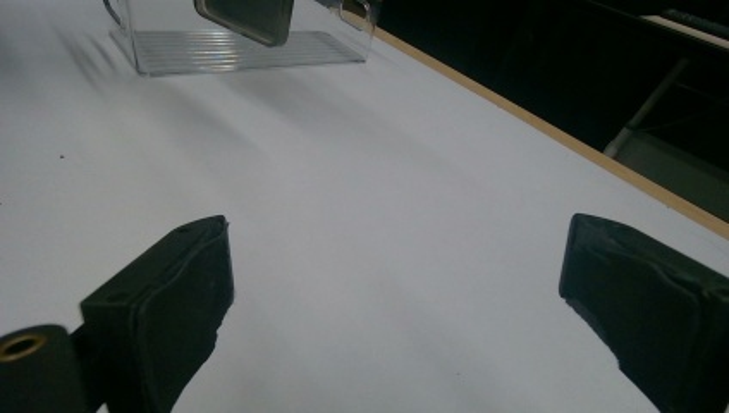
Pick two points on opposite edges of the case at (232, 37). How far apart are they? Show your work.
Real size ≈ 25.7 cm
Edge pixels: (114, 37), (370, 37)
Size in the image = 370 - 114 = 256 px
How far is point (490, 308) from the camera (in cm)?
20.9
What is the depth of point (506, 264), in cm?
24.0
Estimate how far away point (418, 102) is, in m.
0.400
